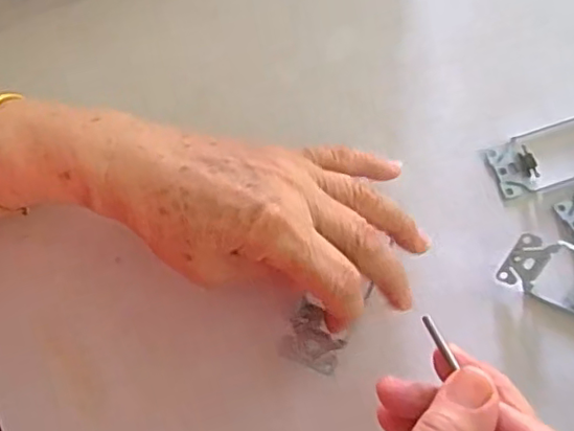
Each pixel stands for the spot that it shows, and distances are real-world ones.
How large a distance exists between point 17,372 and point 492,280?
0.933 feet

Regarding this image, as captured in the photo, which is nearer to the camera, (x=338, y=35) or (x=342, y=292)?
(x=342, y=292)

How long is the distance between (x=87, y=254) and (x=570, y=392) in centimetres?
28.7

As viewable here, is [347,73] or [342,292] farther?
[347,73]

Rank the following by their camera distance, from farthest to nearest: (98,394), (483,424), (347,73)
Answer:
(347,73)
(98,394)
(483,424)

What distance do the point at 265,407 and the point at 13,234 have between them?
181 millimetres

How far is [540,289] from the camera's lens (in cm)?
36.6

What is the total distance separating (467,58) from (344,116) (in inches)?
3.71

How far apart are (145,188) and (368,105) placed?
162 millimetres

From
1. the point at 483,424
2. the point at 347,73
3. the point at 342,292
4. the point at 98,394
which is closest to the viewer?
the point at 483,424

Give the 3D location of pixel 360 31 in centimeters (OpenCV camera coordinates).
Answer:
(4.6, -11.9, 39.8)

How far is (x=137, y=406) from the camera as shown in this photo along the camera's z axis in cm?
33.5

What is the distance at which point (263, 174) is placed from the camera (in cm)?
29.5

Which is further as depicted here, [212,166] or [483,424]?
[212,166]

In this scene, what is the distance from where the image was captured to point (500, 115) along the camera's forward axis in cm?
39.5

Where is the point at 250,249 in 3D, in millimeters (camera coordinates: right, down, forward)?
(-18, 16, 289)

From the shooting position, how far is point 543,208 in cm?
38.2

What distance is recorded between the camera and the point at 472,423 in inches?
9.56

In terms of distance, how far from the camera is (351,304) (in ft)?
0.978

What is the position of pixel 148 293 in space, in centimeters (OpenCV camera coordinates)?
(-8.2, 4.6, 35.1)

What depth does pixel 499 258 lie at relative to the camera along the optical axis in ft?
1.218

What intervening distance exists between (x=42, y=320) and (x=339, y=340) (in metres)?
0.175

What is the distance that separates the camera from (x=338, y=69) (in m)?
0.388
